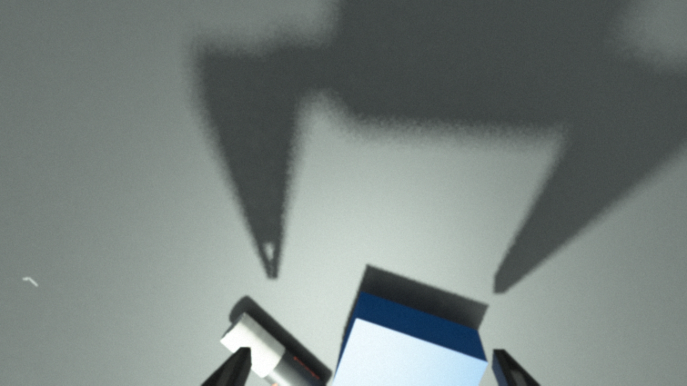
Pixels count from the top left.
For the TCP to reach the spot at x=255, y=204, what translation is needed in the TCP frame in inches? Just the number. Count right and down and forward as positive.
[-1.9, -1.9, 1.3]
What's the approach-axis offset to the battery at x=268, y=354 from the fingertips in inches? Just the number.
0.7
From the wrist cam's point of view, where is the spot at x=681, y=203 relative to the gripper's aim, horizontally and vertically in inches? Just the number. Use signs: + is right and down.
[4.6, -2.0]
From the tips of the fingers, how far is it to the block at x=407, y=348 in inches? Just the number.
0.6
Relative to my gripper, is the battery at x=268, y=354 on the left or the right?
left
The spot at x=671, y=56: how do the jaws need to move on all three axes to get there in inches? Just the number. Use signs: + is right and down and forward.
[4.2, -4.2, 1.0]
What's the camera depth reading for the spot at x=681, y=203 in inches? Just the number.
6.8
